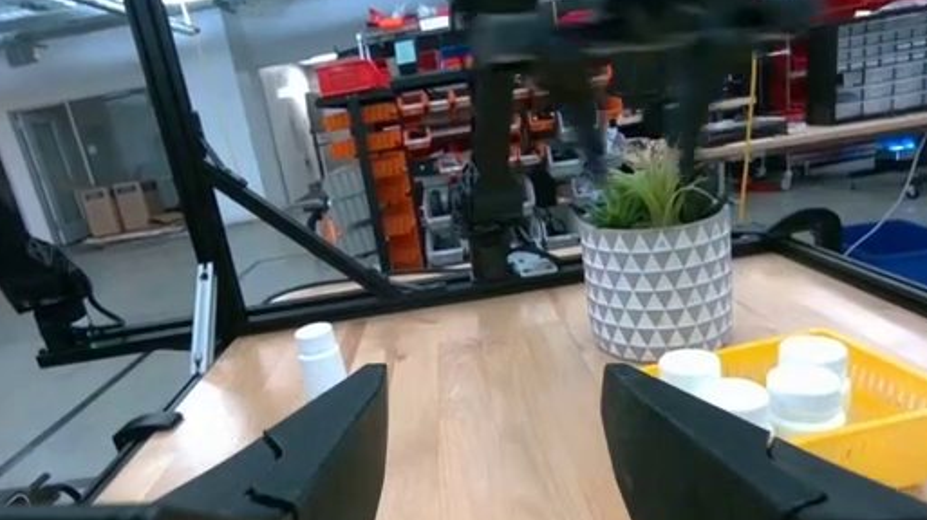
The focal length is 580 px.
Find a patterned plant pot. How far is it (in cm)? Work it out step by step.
Pixel: (660, 300)
Opposite edges: (588, 295), (730, 280)
Apparent size = √((730 - 588)² + (295 - 280)²) = 143 px
Actual size ≈ 12.4 cm
Distance from the camera = focal length · actual size / apparent size = 580 · 12.4 / 143 = 50.3 cm
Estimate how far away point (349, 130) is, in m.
2.517
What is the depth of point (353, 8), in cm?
481.8
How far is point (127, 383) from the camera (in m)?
2.886
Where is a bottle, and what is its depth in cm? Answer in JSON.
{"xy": [318, 354], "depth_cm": 54.1}
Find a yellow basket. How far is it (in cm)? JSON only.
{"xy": [889, 443], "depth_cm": 30.9}
